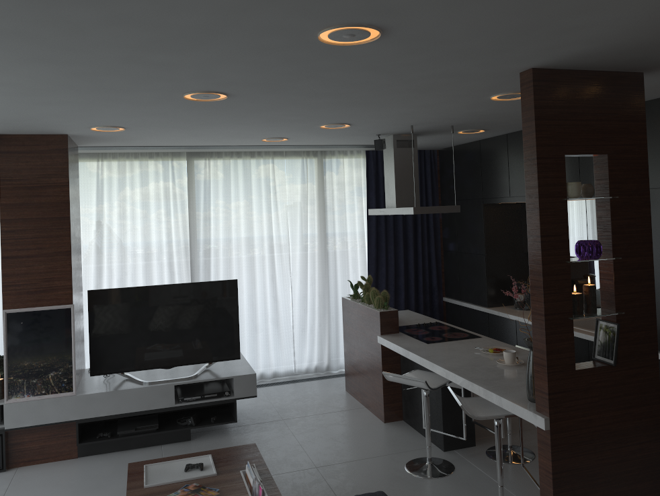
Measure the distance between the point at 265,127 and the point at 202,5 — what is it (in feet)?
9.29

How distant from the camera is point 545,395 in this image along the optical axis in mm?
3121

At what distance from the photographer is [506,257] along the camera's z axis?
21.1ft

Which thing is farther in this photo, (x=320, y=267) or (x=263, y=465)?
(x=320, y=267)

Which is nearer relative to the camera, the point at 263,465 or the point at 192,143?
the point at 263,465

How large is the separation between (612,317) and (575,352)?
80.2 inches

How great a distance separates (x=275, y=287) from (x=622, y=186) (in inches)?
166

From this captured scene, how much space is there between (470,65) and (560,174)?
75cm

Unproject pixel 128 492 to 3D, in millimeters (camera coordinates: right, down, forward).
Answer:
(-1121, 1351, 3424)

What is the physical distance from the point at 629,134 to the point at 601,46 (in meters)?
0.76

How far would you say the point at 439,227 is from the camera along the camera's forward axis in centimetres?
729

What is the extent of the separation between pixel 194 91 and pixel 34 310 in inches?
98.0

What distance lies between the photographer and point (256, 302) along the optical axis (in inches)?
263

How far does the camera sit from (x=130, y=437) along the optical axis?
4.88 meters

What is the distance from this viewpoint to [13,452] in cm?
468

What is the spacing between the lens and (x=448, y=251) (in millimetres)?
7126

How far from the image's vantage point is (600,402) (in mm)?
3198

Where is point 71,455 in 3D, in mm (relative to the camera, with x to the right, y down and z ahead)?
(-2024, 1613, 4808)

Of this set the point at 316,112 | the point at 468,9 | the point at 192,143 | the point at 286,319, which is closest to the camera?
the point at 468,9

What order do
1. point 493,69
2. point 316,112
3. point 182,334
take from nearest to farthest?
point 493,69 < point 316,112 < point 182,334

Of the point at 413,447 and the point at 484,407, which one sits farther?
the point at 413,447

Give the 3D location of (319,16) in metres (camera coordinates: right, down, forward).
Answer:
(-0.04, -0.83, 2.07)

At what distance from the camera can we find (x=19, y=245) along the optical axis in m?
4.61
